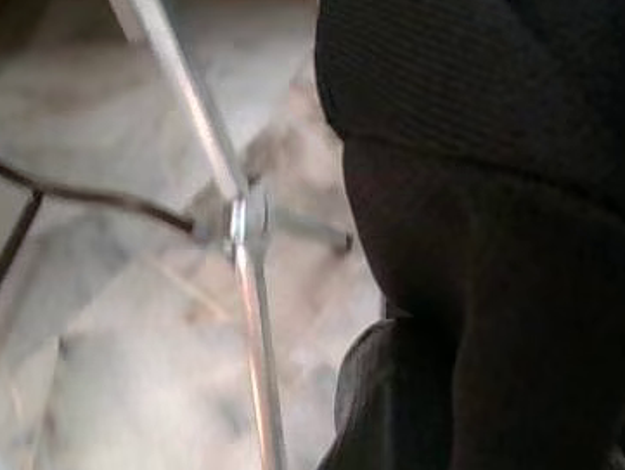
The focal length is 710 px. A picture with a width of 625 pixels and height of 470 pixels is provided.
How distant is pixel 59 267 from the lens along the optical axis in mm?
1060

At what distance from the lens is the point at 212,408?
0.87 m

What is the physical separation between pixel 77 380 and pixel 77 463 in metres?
0.11

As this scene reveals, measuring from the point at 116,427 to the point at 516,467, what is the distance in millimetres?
890

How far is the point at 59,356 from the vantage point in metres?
0.96

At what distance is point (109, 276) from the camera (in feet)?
3.39

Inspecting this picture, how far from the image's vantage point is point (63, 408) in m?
0.91

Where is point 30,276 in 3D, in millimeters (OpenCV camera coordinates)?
(-395, 63, 1059)

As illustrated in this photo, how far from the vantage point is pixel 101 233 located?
1.09 m

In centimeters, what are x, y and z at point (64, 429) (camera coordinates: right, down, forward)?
(-30.1, 24.0, 89.2)

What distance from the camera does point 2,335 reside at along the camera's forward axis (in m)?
1.00

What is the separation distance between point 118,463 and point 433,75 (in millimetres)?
869

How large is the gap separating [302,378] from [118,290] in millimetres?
304

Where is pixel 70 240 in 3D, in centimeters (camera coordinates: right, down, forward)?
(-35.0, 1.2, 109.2)

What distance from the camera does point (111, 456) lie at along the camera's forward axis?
85.6 centimetres

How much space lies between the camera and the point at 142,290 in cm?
100.7
